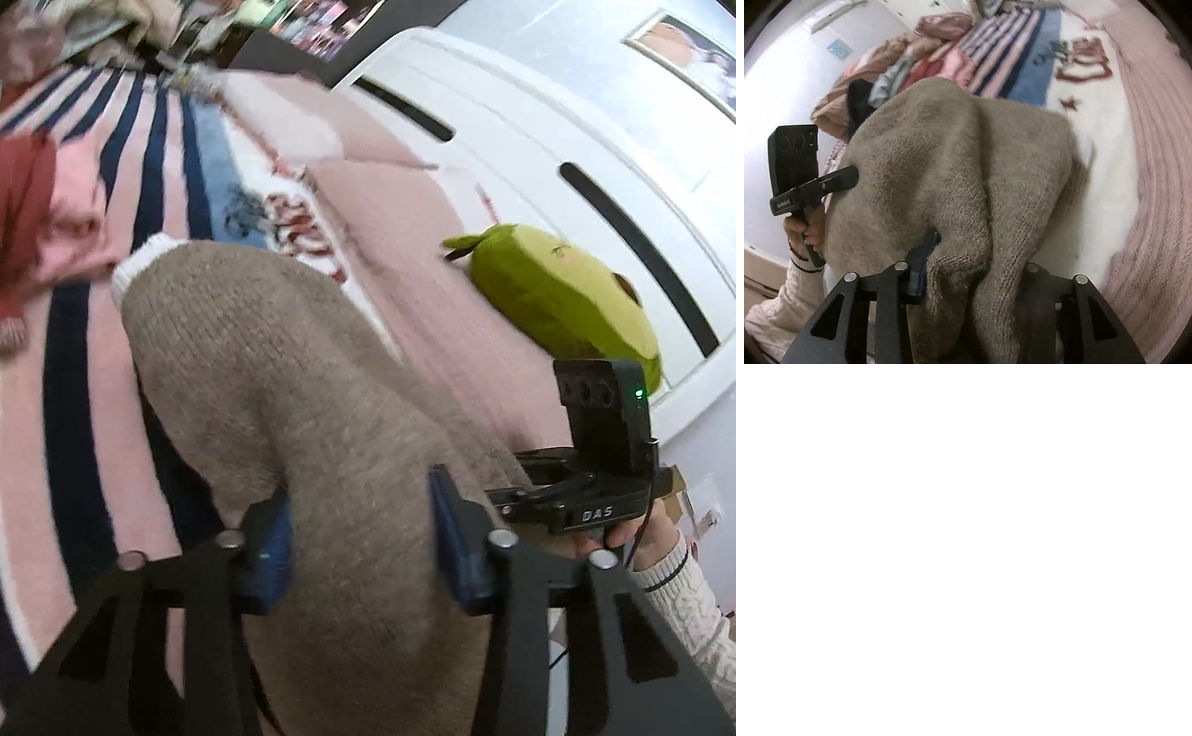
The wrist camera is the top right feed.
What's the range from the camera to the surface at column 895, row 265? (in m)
Roughly 0.074 metres.

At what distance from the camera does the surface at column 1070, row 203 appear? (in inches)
Roughly 4.9 inches.

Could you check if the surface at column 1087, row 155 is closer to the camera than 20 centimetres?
Yes.

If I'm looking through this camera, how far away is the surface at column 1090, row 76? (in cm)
Roughly 14.8 centimetres.

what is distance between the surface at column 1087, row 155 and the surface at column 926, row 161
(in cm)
Roughly 14.2 centimetres.

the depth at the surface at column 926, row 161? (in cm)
Roughly 11.7 centimetres.

